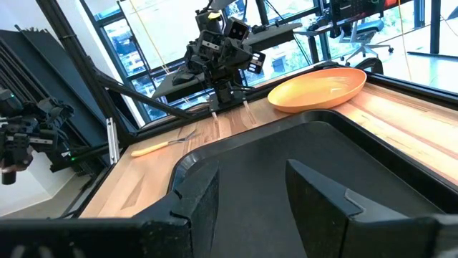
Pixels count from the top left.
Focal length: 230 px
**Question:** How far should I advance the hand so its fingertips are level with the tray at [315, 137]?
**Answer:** 320mm

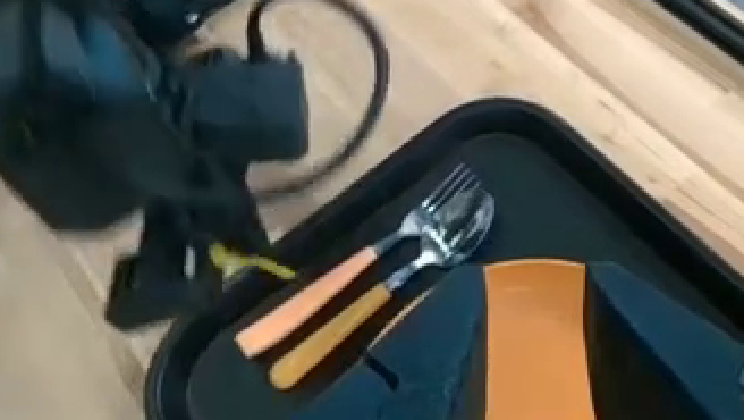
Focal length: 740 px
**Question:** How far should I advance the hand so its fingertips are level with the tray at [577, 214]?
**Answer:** 401mm

